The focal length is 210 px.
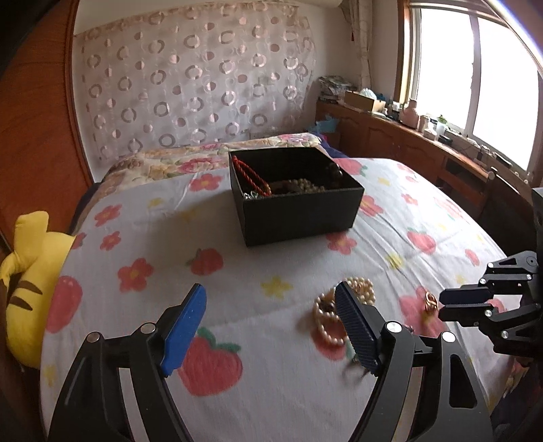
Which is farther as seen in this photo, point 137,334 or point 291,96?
point 291,96

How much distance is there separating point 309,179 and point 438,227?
0.222 metres

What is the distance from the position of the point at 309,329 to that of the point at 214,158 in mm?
1111

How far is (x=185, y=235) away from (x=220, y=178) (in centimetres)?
13.6

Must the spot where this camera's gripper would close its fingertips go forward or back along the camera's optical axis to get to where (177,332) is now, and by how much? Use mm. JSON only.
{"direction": "back", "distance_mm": 59}

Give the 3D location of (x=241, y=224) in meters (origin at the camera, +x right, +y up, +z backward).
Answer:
(-0.031, 0.007, -0.221)

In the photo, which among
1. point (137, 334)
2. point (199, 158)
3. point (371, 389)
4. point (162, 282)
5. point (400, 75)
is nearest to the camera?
point (137, 334)

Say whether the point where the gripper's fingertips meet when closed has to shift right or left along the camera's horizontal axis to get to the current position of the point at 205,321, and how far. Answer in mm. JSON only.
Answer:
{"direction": "left", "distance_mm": 51}

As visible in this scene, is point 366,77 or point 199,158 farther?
point 366,77

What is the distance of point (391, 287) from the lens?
0.174 meters

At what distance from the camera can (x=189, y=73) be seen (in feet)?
4.434

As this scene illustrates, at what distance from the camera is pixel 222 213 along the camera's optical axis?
0.253m

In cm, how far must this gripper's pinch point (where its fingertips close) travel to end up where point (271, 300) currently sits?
4.2

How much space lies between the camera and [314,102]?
1.916 metres

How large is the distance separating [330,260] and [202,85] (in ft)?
6.462

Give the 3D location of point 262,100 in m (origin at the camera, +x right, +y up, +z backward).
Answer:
(-0.085, 1.278, -1.757)

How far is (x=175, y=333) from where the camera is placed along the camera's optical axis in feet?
0.230

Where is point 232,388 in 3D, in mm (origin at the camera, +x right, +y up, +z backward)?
(-26, -105, -110)

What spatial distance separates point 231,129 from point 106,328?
81.19 inches

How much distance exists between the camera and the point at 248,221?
18.6 centimetres

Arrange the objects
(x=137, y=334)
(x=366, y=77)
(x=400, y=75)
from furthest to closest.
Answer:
(x=366, y=77), (x=400, y=75), (x=137, y=334)

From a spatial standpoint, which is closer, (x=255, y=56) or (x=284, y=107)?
(x=255, y=56)

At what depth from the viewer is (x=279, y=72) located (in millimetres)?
1592

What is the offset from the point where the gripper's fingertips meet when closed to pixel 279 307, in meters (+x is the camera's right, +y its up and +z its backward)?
(0.007, -0.027, -0.031)

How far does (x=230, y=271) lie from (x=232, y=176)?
118 millimetres

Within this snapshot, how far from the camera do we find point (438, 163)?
0.954 metres

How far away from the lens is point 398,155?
1253mm
